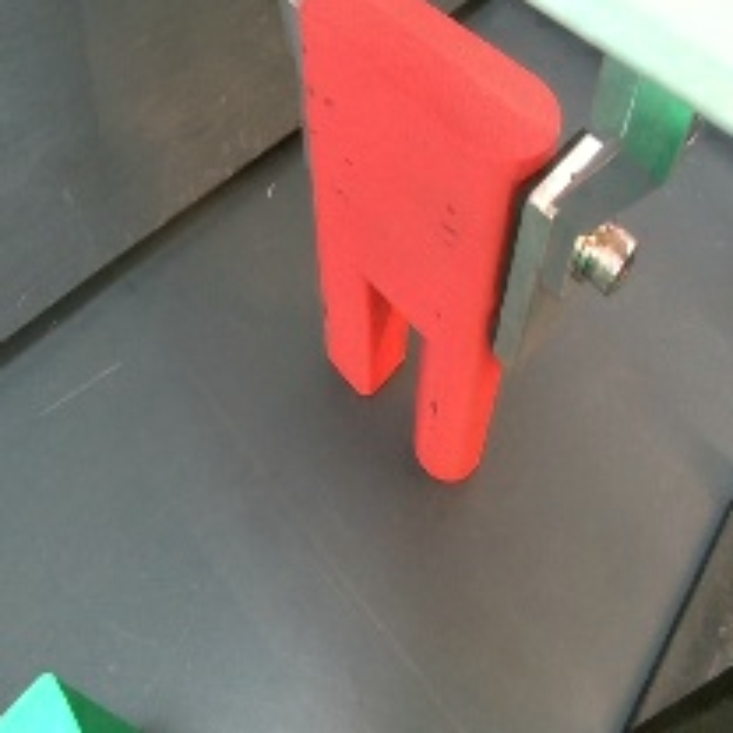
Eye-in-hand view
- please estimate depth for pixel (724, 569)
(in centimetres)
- 16.2 cm
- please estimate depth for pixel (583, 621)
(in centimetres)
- 16.3 cm
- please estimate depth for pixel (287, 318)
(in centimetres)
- 21.5 cm
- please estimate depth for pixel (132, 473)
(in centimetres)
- 18.7 cm
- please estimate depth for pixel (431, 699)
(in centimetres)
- 15.5 cm
